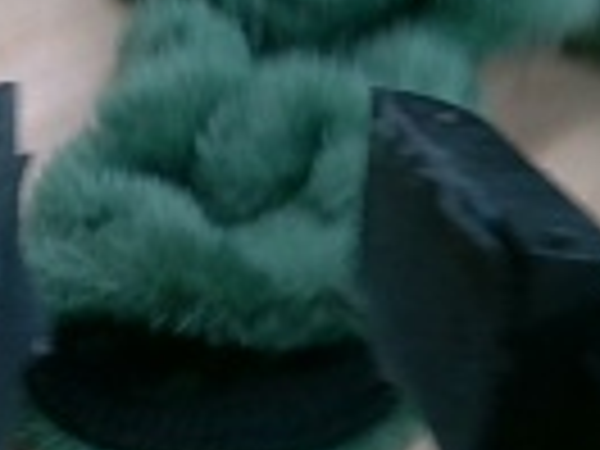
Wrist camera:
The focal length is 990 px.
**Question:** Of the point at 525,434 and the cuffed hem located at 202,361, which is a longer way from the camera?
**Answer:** the cuffed hem located at 202,361

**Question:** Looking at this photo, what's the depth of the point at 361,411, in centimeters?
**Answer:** 11.9 cm

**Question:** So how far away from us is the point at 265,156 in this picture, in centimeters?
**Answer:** 13.1 cm

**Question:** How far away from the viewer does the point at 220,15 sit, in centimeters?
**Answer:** 15.5 cm

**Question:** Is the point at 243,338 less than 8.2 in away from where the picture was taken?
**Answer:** yes

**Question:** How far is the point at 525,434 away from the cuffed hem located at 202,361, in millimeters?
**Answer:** 48 mm

